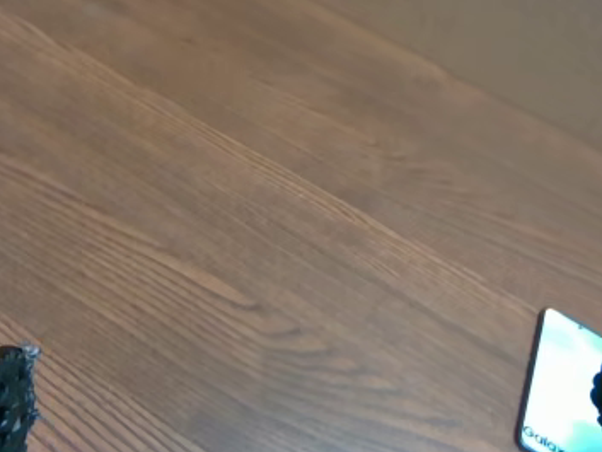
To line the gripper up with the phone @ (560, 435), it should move 8 inches to the right and 12 inches down.
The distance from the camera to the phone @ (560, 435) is 18 inches.
